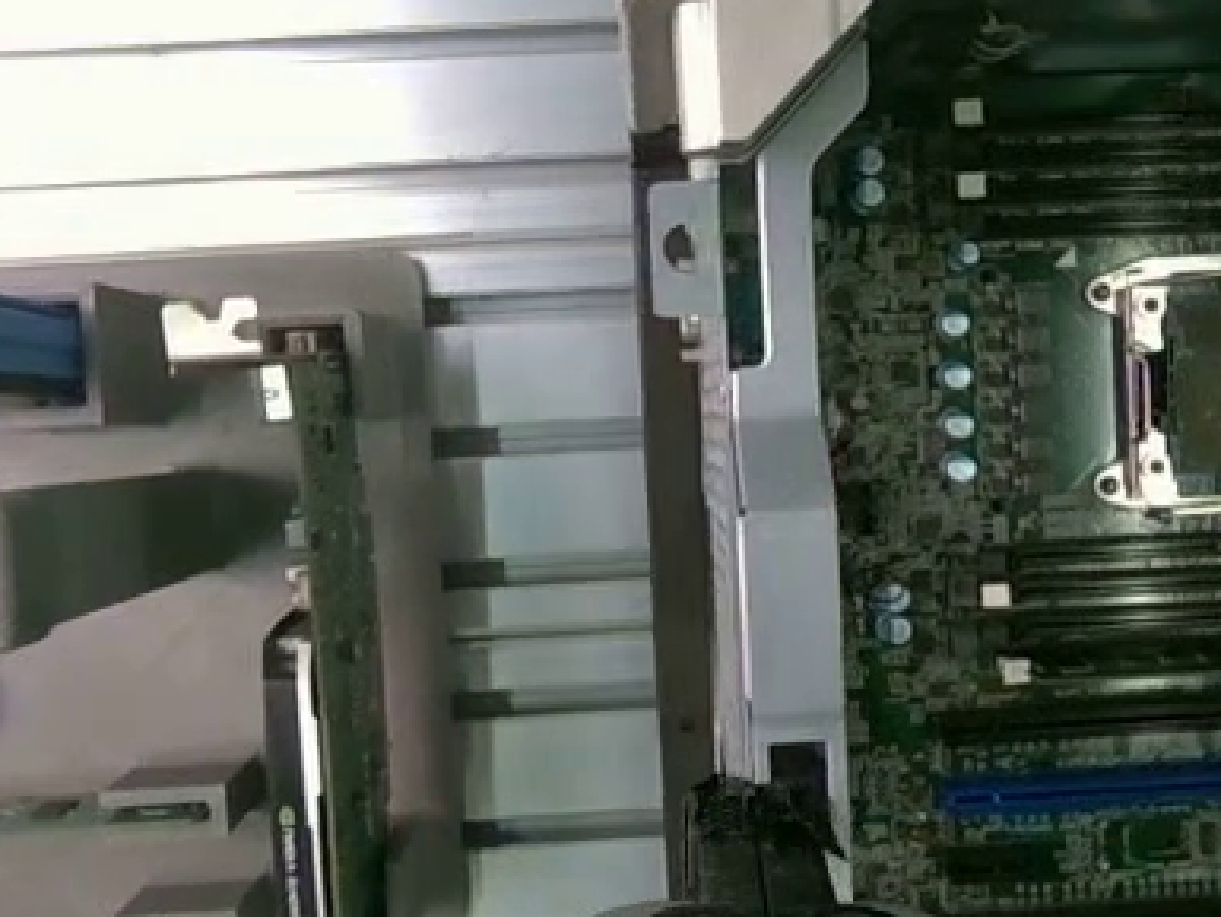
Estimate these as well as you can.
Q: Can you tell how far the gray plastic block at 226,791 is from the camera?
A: 0.349 m
